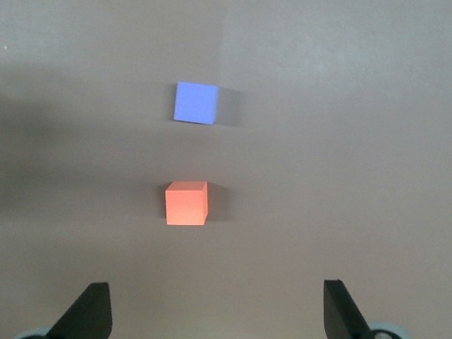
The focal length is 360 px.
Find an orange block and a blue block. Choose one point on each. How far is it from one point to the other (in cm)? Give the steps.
Orange block: pixel (186, 198), depth: about 59.6 cm
Blue block: pixel (196, 100), depth: about 56.5 cm
Gap in the image plane: about 15.8 cm
Depth gap = 59.6 - 56.5 = 3.1 cm
Straight-line distance = sqrt(gap in the image plane^2 + depth gap^2) = sqrt(15.8^2 + 3.1^2) = 16.1 cm
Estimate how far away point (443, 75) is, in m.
0.599
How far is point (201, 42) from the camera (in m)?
0.605
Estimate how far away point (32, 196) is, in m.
0.673
